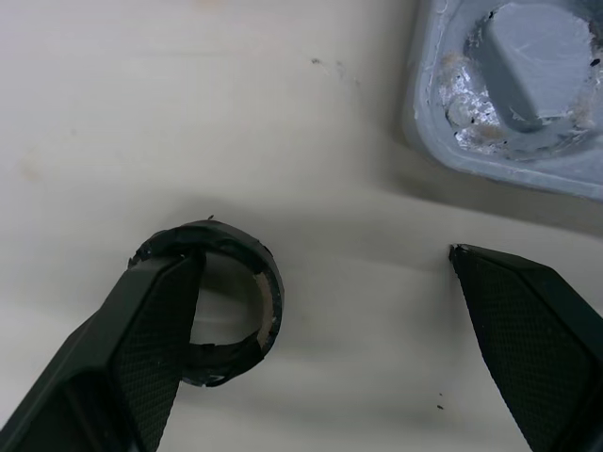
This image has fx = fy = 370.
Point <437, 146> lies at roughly 81 millimeters from the camera.
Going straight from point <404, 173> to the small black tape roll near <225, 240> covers 51 millimeters.
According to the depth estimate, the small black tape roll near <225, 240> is 87 millimeters from the camera.
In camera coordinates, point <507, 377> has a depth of 78 millimeters.
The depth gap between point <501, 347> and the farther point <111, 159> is 27 millimeters.
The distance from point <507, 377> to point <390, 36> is 86 millimeters.
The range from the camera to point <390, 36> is 95 millimeters.
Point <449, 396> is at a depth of 105 millimeters.
